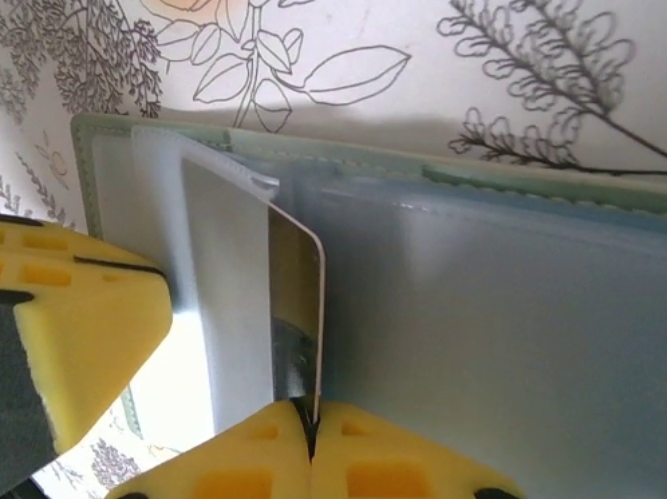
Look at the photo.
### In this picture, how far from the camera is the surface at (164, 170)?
11.9 cm

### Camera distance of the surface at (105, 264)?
12.1 cm

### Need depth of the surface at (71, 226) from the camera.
16.4 cm

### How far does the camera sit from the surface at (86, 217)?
15.2 cm

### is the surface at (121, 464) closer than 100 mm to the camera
nope

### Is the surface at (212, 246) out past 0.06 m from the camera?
yep

